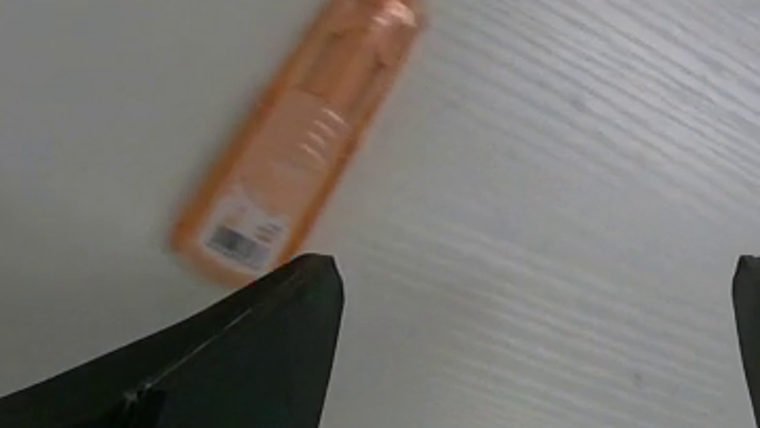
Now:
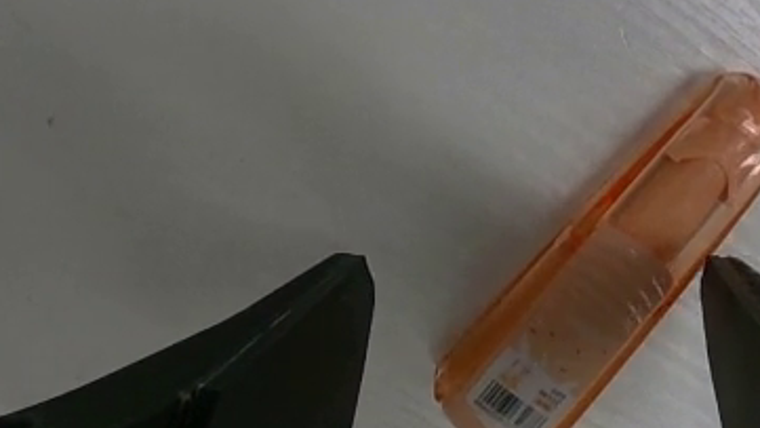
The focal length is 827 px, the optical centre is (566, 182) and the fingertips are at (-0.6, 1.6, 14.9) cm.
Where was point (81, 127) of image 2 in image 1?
out of view
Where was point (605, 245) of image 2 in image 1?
[293, 104]
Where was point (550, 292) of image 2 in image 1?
[254, 147]
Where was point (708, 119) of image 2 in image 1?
[355, 1]
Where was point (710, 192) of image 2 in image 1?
[370, 56]
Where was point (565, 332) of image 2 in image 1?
[271, 174]
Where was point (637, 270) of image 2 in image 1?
[321, 119]
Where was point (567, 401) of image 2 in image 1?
[283, 233]
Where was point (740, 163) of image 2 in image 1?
[388, 31]
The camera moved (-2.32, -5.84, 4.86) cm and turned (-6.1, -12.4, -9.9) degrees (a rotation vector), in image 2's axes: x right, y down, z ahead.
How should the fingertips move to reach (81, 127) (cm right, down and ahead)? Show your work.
Match in image 1: out of view, so can't triangulate
Estimated depth ≈ 14.8 cm
Right of the camera = (x - centre x) · depth / focal length = (81 - 566) · 14.8 / 827 = -8.7 cm
Down from the camera = (y - centre y) · depth / focal length = (127 - 182) · 14.8 / 827 = -1.0 cm
Offset = (right, down, depth) - fingertips = (-8.7, -1.0, 14.8) - (-0.6, 1.6, 14.9) = (-8.1, -2.6, -0.1) cm
Between the fingers? no
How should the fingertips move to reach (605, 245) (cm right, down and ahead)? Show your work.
Match in image 1: (293, 104)
Lens distortion: small
Corrected for the turn = (293, 104) rotated by (6.1, 12.4, 9.9) degrees = (501, -10)
Disparity in y = -10 - 245 = -255 px
Pixels from centre = -10 - 182 = -192 px
Depth = (focal length · move down - pixels from centre · move ahead) / disparity = (827 · (-5.84) - (-192) · 4.86) / (-255) = (-4829.68 - (-933.12)) / (-255) = -3896.56 / (-255) = 15.3 cm
Right of the camera = (x - centre x) · depth / focal length = (605 - 566) · 15.3 / 827 = 0.7 cm
Down from the camera = (y - centre y) · depth / focal length = (245 - 182) · 15.3 / 827 = 1.2 cm
Offset = (right, down, depth) - fingertips = (0.7, 1.2, 15.3) - (-0.6, 1.6, 14.9) = (1.3, -0.4, 0.4) cm
Between the fingers? maybe
